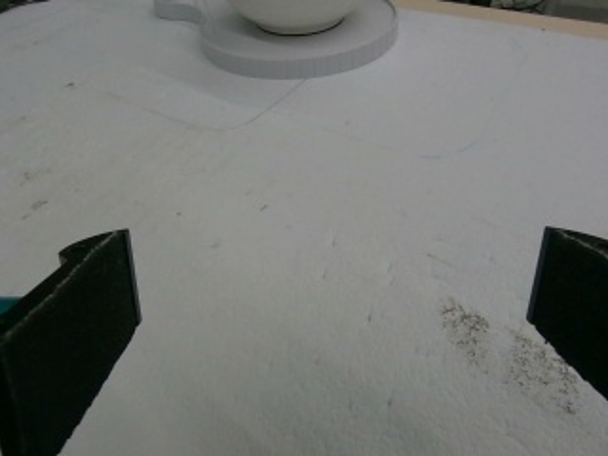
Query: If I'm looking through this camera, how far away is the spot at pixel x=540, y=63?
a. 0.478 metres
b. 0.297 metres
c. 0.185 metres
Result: b. 0.297 metres
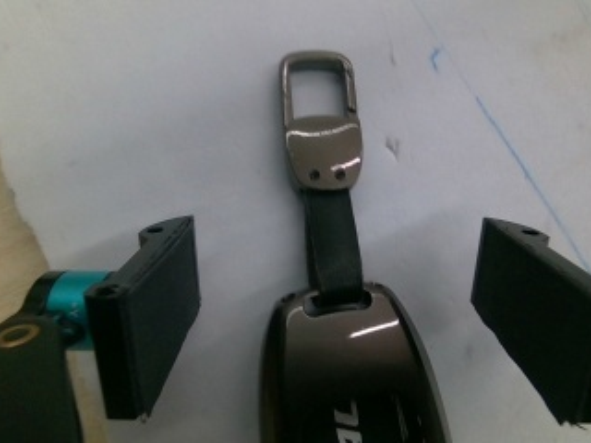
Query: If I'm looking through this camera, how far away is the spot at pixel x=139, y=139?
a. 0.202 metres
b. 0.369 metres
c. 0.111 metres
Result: c. 0.111 metres
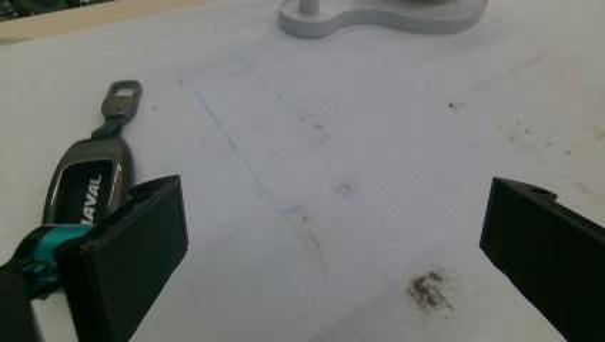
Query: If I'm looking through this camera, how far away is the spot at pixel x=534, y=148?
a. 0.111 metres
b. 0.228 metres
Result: b. 0.228 metres
